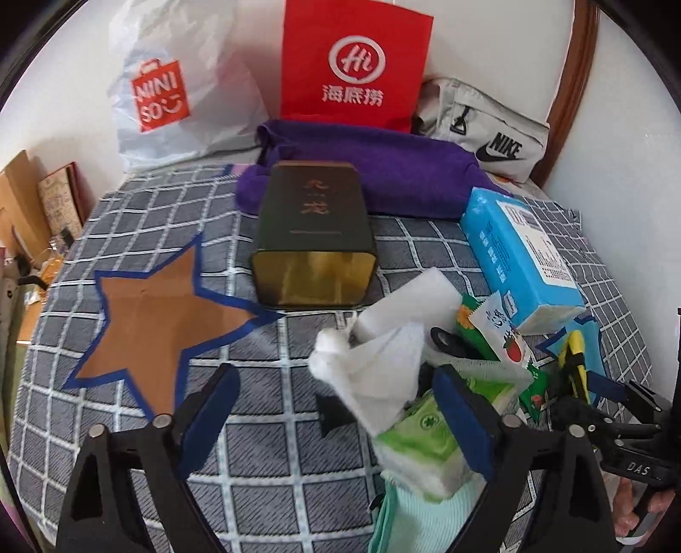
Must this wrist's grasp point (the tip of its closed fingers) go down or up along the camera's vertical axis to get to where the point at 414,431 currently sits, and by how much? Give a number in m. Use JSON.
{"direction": "down", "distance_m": 0.028}

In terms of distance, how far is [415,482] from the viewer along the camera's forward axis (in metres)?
0.09

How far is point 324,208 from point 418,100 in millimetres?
414

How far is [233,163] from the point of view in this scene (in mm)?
318

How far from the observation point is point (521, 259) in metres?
0.18

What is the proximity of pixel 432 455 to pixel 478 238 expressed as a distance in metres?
0.23

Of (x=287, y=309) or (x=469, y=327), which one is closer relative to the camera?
(x=469, y=327)

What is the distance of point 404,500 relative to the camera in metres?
0.11

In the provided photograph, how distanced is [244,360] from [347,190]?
0.14 m

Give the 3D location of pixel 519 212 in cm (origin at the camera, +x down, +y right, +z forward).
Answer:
(-9.3, 20.4, 22.9)

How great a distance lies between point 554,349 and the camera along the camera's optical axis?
0.20 m

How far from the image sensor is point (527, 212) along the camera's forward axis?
0.24m

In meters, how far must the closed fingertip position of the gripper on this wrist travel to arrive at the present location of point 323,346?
0.03

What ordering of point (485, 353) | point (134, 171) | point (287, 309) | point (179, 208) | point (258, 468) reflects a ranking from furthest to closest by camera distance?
point (134, 171) > point (179, 208) > point (287, 309) > point (485, 353) > point (258, 468)

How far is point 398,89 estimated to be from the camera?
12.63 inches

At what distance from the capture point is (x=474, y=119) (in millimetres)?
355

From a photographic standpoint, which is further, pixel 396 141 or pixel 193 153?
pixel 396 141

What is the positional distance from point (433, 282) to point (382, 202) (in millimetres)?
119

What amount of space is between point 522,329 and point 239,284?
246 millimetres

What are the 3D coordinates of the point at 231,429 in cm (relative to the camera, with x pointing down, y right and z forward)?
(8.2, -6.4, 13.5)

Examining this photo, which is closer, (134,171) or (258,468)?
(258,468)

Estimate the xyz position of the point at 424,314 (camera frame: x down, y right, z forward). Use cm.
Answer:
(1.2, 5.7, 16.4)

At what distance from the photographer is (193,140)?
0.28 m

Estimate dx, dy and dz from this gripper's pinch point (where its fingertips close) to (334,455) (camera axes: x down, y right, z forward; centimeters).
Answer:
(6.0, -0.1, 0.5)

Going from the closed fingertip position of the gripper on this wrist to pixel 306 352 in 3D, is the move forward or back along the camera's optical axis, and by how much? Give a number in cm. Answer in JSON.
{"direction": "forward", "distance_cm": 4.5}

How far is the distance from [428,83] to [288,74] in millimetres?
259

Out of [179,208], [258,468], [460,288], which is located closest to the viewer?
[258,468]
